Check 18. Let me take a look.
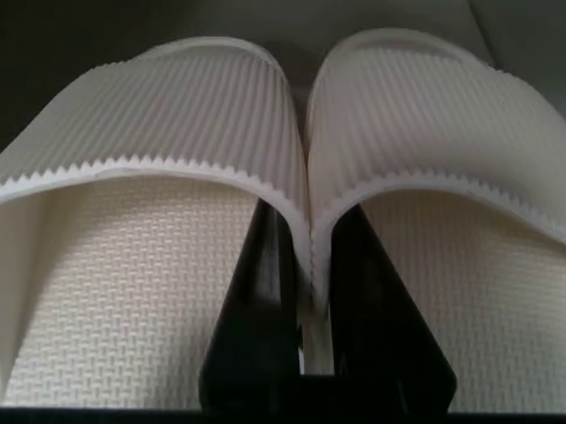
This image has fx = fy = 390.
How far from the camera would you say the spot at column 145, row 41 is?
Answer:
332 millimetres.
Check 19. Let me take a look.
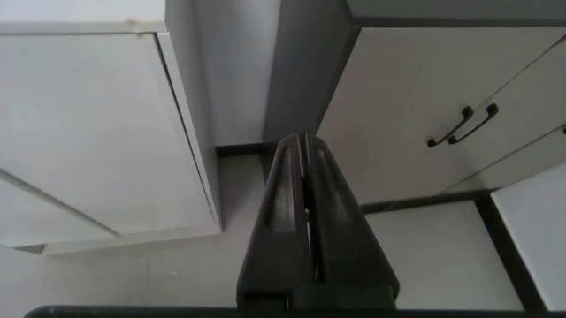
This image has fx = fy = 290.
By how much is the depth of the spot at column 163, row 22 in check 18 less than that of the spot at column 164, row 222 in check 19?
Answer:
517 millimetres.
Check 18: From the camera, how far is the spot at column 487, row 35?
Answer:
341 millimetres.
